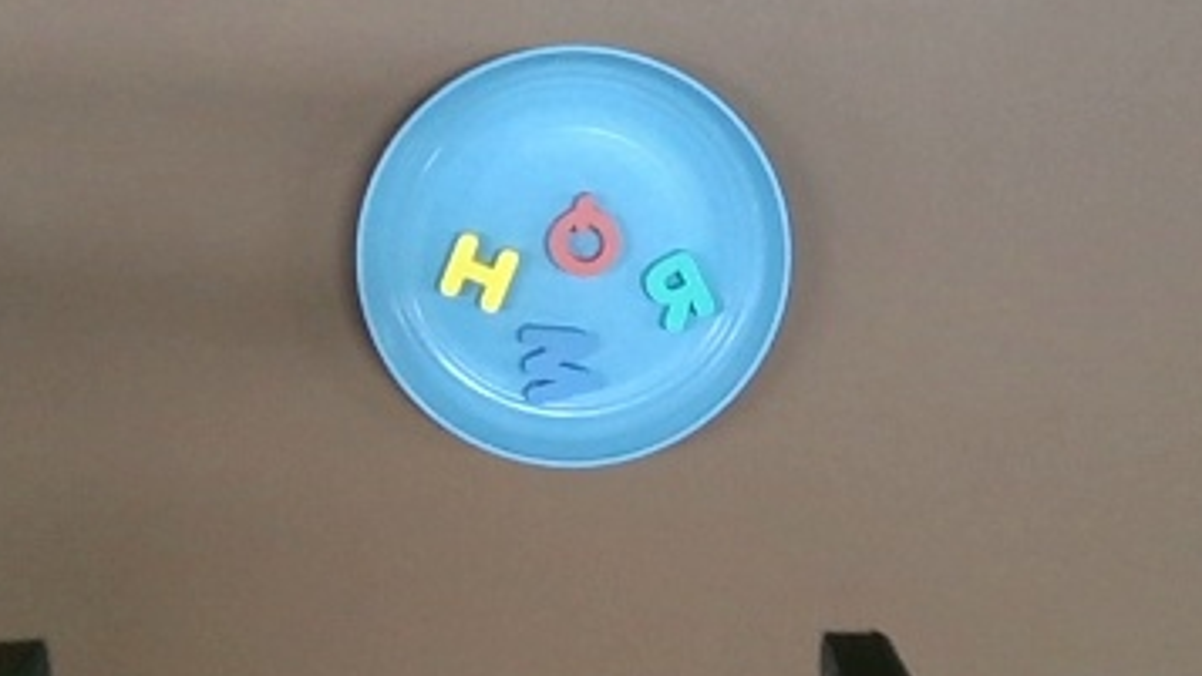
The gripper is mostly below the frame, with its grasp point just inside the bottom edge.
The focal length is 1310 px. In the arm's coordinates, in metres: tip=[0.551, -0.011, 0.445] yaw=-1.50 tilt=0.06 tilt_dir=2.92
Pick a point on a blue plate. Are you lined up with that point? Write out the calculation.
Blue plate: at (574, 250)
Where the gripper would land: (510, 142)
Error right in the image ≈ 0.029 m
Error up in the image ≈ -0.051 m
Image right, in the arm's axes = (cos(yaw), sin(yaw)) = (cos(-1.50), sin(-1.50)) = (0.071, -0.997)
Image up, in the arm's axes = (-sin(yaw), cos(yaw)) = (0.997, 0.071)
Move = error right × image right + error up × image up = 0.029 × (0.071, -0.997) + (-0.051) × (0.997, 0.071) = (-0.049, -0.033) m
Target = tip + move = (0.551, -0.011) + (-0.049, -0.033) = (0.502, -0.044) m
Length of the move = √((-0.049)² + (-0.033)²) = 0.059 m
Lined up (within 0.02 m)? 0.059 ≥ 0.02, so no
